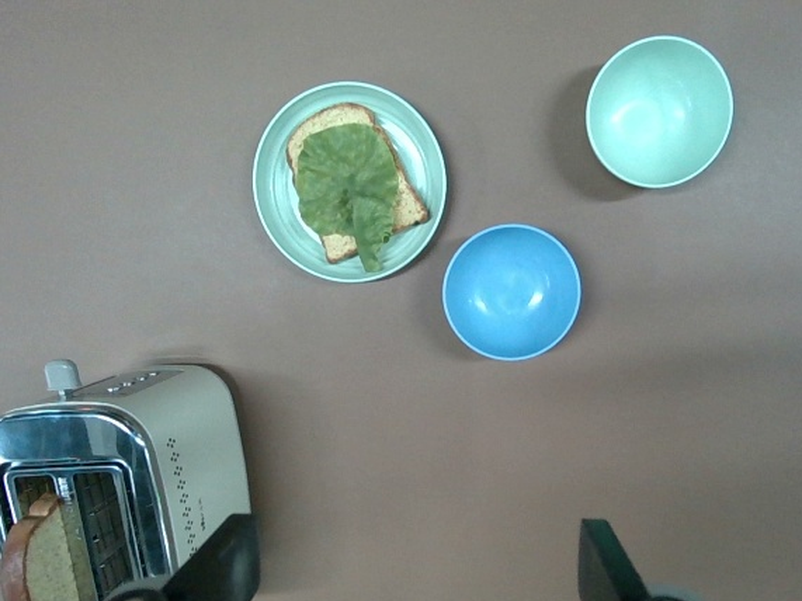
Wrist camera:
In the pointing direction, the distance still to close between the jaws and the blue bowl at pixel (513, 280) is 43.0cm.
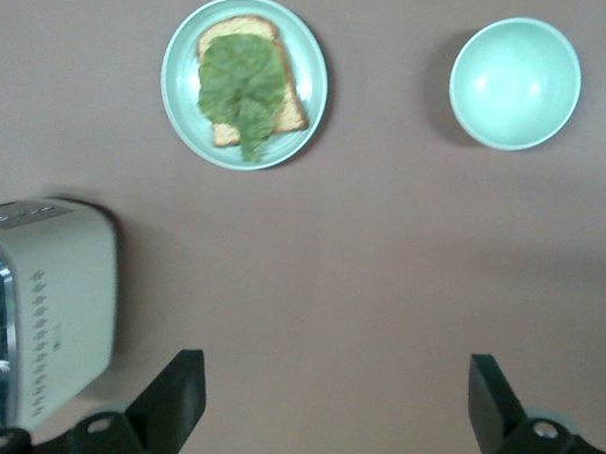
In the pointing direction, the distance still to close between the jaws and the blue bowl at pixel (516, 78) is 36.8cm.
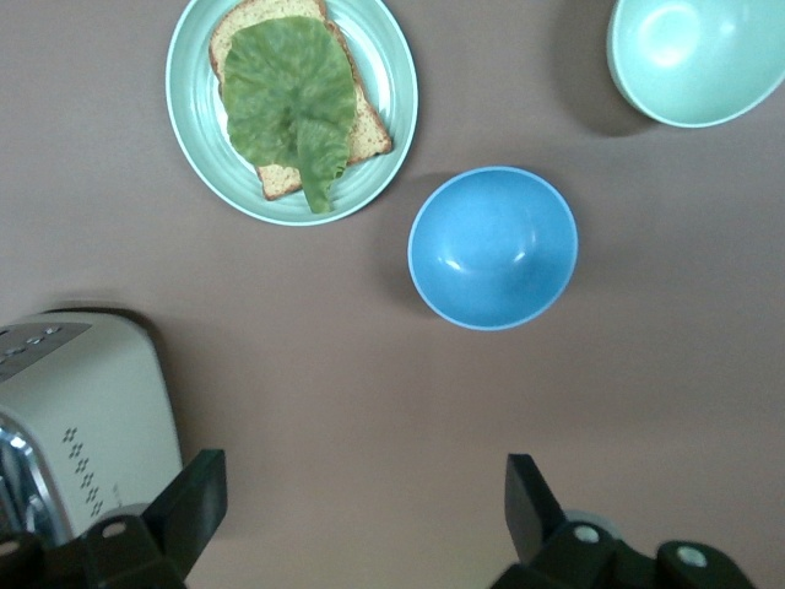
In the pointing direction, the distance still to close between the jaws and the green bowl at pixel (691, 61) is 23.1cm.
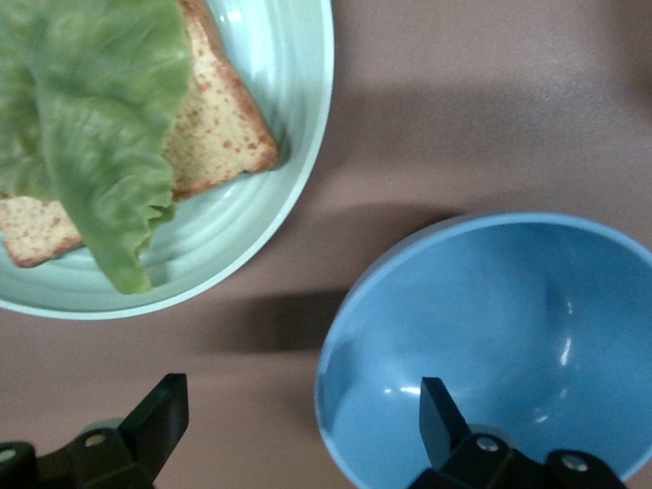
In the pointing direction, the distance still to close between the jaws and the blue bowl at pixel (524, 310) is 2.5cm.
